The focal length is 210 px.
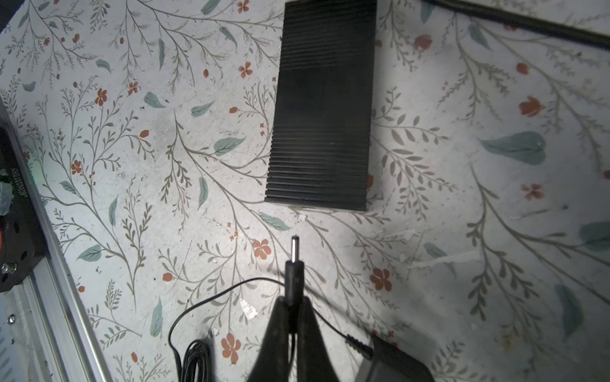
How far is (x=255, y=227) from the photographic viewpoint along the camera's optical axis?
172mm

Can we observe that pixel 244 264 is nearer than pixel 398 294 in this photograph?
No

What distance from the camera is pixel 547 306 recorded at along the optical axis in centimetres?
12.0

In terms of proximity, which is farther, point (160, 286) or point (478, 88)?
point (160, 286)

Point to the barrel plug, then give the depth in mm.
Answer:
(294, 265), 88 mm

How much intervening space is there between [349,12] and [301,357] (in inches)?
7.08

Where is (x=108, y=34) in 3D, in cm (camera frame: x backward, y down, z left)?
(-25.1, -16.7, 21.7)

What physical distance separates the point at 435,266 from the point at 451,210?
0.04 m

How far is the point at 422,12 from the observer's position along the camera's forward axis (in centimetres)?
15.8

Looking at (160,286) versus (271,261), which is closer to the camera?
(271,261)

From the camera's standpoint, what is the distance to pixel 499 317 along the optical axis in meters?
0.12

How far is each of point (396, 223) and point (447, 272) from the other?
40 millimetres

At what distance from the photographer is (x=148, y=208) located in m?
0.20

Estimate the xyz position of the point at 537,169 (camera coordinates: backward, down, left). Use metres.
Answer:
(-0.128, -0.010, -0.146)

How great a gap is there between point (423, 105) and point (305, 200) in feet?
0.34

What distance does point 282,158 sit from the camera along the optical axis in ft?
0.48

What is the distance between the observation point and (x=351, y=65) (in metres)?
0.14

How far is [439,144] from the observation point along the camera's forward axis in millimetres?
144
